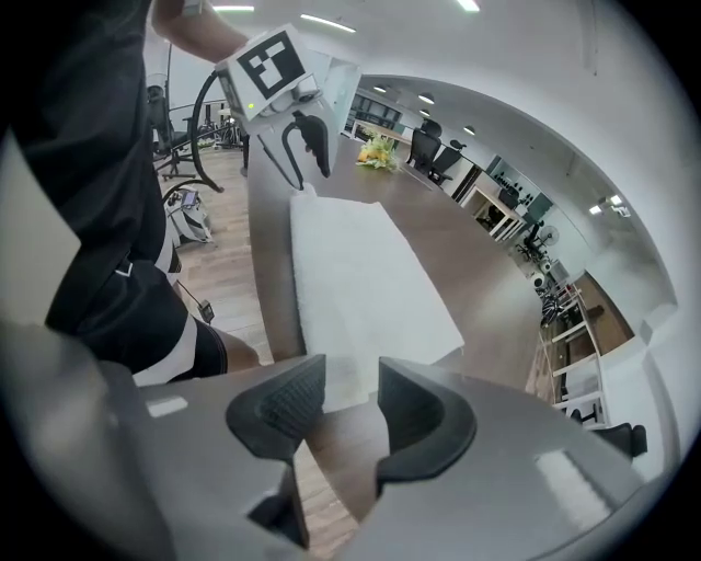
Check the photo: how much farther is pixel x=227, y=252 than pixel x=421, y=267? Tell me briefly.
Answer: With pixel x=421, y=267 set to zero depth, pixel x=227, y=252 sits at 28.7 inches.
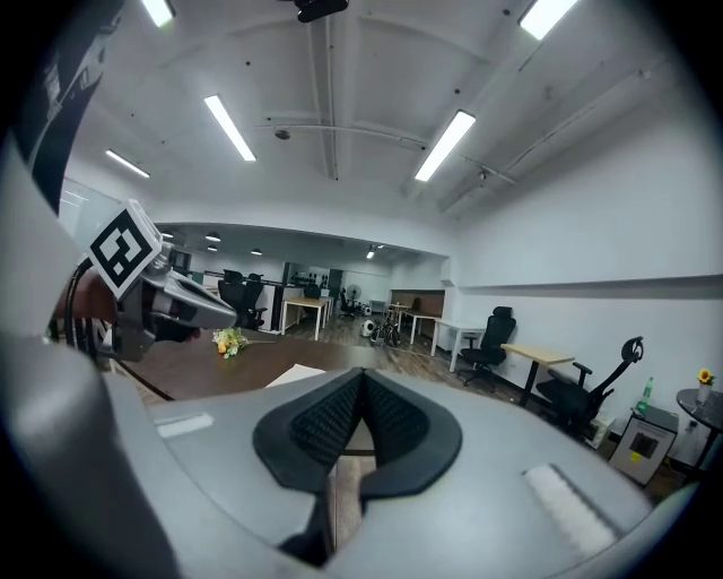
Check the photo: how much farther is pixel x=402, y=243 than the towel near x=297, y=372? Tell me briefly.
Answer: With the towel near x=297, y=372 set to zero depth, pixel x=402, y=243 sits at 101.7 inches.
